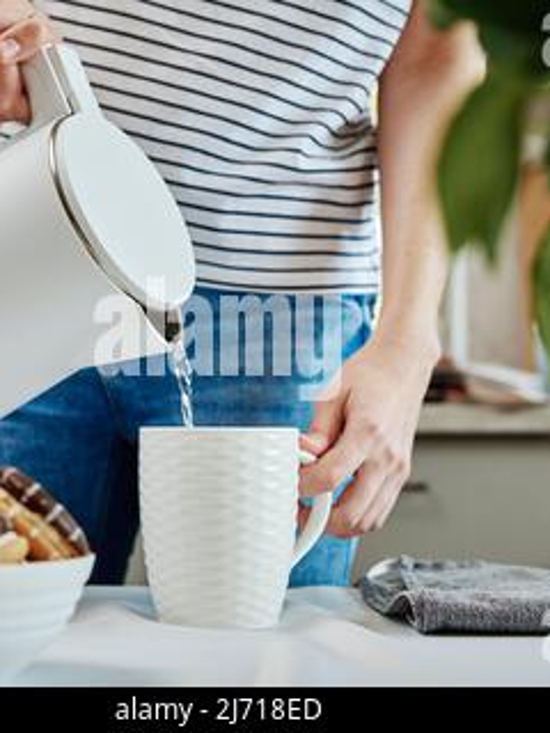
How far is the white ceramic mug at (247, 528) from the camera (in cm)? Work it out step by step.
Opposite edges: (234, 426), (234, 628)
Physical size: about 11.1 cm
Apparent size = 628 - 426 = 202 px
Focal length: about 1230 px
Distance from the camera = focal length * physical size / apparent size = 1230 * 11.1 / 202 = 67.6 cm
